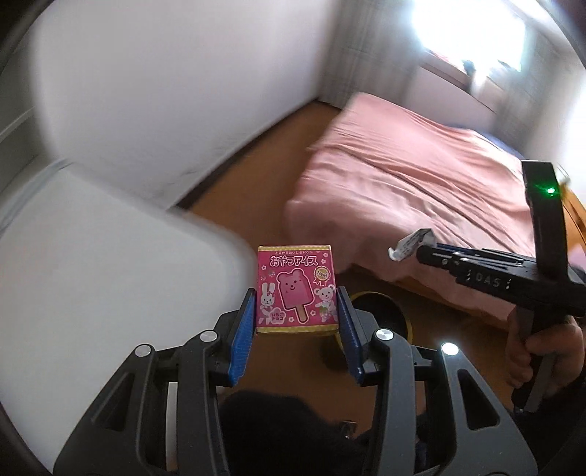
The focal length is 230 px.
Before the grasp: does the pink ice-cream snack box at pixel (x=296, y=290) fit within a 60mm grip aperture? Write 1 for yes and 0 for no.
1

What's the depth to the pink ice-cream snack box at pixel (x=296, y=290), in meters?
0.116m

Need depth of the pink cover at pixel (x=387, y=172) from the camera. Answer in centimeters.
80.8cm

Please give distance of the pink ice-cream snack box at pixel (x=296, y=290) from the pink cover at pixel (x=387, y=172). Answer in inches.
32.8in

